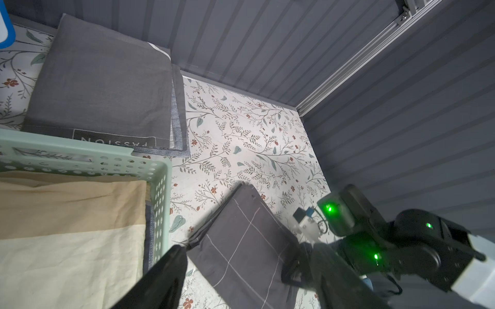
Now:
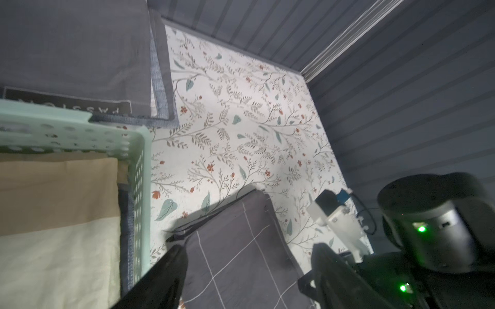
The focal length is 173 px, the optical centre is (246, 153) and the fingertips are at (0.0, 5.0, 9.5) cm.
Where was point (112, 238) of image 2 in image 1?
[140, 240]
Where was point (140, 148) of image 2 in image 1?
[162, 174]
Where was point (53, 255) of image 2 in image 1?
[100, 249]
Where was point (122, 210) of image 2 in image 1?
[147, 220]
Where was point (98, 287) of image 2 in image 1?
[128, 276]
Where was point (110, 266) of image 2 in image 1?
[138, 261]
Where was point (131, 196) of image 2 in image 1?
[152, 210]
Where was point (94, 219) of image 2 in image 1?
[128, 225]
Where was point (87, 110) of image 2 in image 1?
[125, 144]
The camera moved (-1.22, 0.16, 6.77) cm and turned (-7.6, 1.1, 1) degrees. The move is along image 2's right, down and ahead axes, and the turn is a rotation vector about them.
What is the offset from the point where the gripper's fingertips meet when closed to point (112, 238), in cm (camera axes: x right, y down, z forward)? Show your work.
Same point in image 1: (140, 240)
Lens distortion: small
Corrected for the turn = (140, 240) rotated by (7.6, -1.1, -1) degrees = (143, 215)
Parallax in x = 143 - 112 = 31 px
Pixels from centre = 143 - 246 = -103 px
Depth = (focal length * move right - pixels from centre * move ahead) / parallax = (173 * (-1.22) - (-103) * 6.77) / 31 = (-211.06 - (-697.31)) / 31 = 486.25 / 31 = 15.7 cm
Right of the camera ~ -12.2 cm
Down from the camera ~ 7.2 cm
Offset = (right, down, depth) - fingertips = (-12.2, 7.2, 15.7) - (0.0, 5.0, 9.5) = (-12.2, 2.2, 6.2) cm
Between the fingers? no
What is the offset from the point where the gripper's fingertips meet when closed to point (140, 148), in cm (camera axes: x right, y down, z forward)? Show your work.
Same point in image 1: (162, 174)
Lens distortion: small
Corrected for the turn = (162, 174) rotated by (7.6, -1.1, -1) degrees = (159, 153)
Parallax in x = 159 - 140 = 19 px
Pixels from centre = 159 - 246 = -87 px
Depth = (focal length * move right - pixels from centre * move ahead) / parallax = (173 * (-1.22) - (-87) * 6.77) / 19 = (-211.06 - (-588.99)) / 19 = 377.93 / 19 = 19.9 cm
Right of the camera = (x - centre x) * depth / focal length = (140 - 246) * 19.9 / 173 = -12.2 cm
Down from the camera = (y - centre y) * depth / focal length = (148 - 153) * 19.9 / 173 = -0.6 cm
Offset = (right, down, depth) - fingertips = (-12.2, -0.6, 19.9) - (0.0, 5.0, 9.5) = (-12.2, -5.6, 10.4) cm
Between the fingers? no
